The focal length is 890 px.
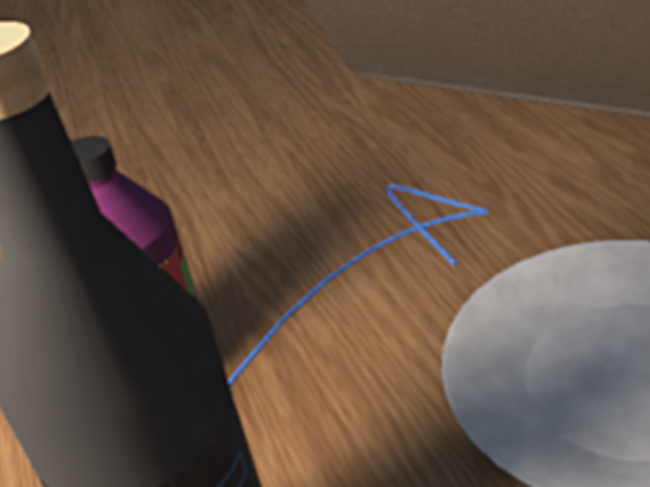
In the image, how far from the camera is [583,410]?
1.632ft

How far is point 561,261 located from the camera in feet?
1.933

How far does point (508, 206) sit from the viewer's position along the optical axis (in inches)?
26.94

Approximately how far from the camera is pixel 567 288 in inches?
22.72

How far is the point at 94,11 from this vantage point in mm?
1196

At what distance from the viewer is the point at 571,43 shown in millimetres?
715

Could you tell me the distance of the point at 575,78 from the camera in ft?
2.486
